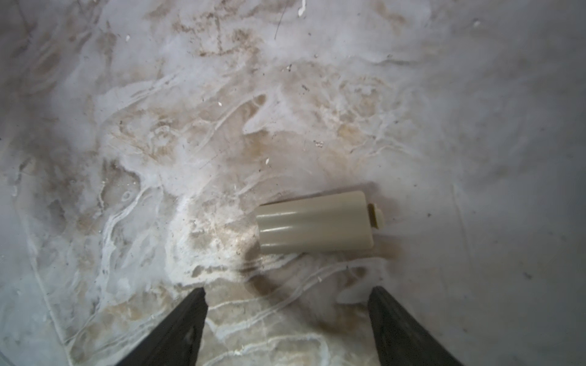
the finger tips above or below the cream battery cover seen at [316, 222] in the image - Below.
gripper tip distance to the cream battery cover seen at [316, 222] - 0.04 metres.
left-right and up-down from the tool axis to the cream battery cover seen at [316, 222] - 0.01 metres to the right and 0.03 metres up.
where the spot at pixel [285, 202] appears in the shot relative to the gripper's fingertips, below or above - Above.
